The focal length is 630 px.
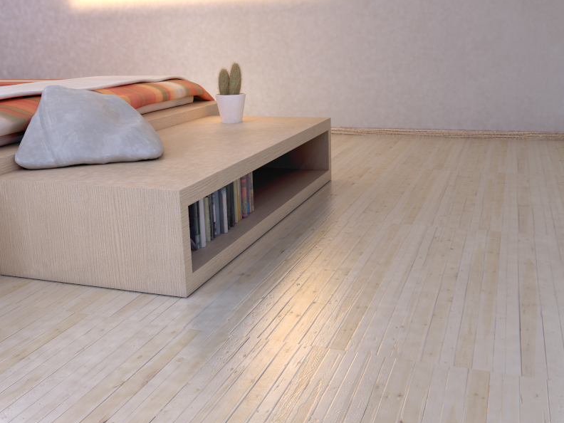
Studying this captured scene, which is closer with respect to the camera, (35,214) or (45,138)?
(35,214)

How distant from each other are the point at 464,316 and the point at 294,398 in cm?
55

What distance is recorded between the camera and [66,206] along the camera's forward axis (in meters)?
1.80

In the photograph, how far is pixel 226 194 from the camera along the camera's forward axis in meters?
2.13

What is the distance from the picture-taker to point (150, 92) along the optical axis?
2.87m

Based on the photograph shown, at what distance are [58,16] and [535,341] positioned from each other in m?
4.64

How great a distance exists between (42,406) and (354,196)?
177 cm

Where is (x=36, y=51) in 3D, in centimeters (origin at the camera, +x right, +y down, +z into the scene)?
(-201, -131, 515)

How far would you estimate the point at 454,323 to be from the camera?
5.09ft

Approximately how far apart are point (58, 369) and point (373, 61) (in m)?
3.35

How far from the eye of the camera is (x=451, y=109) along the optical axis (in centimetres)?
416

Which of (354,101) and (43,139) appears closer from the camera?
(43,139)

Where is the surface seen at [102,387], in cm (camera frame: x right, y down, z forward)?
(-37, 36, 132)

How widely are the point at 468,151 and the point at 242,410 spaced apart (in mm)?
2846

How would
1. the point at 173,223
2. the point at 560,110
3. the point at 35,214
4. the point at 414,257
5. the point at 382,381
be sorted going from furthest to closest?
the point at 560,110
the point at 414,257
the point at 35,214
the point at 173,223
the point at 382,381

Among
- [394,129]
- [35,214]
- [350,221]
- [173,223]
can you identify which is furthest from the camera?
[394,129]

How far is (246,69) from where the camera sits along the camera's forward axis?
4.57 metres

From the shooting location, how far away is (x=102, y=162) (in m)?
2.03

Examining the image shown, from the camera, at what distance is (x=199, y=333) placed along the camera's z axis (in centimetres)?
154

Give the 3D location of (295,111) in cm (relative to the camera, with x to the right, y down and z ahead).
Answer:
(9, -72, 453)

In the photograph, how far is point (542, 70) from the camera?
3.91m

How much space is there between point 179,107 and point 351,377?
213 cm

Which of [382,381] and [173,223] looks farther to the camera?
[173,223]
